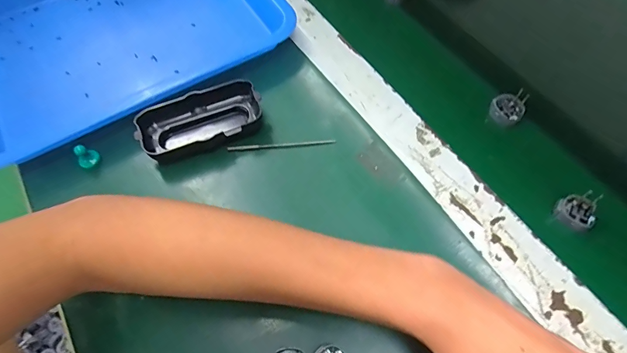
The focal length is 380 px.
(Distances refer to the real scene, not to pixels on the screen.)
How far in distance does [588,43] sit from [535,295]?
85.6cm

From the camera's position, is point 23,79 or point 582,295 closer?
point 582,295

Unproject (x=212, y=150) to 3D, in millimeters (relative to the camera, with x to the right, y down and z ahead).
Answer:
(-92, -24, 345)

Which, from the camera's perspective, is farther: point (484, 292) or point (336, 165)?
point (336, 165)

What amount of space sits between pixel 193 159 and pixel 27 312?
0.171 metres

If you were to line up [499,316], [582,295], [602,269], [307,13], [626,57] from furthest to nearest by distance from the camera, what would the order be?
[626,57], [307,13], [602,269], [582,295], [499,316]

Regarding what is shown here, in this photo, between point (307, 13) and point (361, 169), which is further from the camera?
point (307, 13)

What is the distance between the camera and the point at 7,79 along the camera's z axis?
1.465ft

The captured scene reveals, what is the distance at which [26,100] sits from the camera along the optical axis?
47.8 cm

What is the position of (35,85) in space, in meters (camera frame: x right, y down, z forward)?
(-0.348, -0.114, 0.468)

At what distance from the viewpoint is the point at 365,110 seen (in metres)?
0.367

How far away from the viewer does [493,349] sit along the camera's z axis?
0.655 feet

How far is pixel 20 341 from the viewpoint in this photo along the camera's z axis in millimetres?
782

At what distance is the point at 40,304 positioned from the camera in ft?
0.711

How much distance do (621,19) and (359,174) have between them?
0.882 metres

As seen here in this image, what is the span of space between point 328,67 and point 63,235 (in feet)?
0.914

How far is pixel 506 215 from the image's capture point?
0.314 m

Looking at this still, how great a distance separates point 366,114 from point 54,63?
0.387 meters

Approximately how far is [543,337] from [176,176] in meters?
0.302

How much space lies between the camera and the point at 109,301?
0.904 feet

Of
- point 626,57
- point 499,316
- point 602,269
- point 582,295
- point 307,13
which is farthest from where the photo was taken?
point 626,57

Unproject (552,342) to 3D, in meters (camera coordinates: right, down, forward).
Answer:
(0.129, 0.089, 0.208)

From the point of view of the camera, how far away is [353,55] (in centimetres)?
40.2
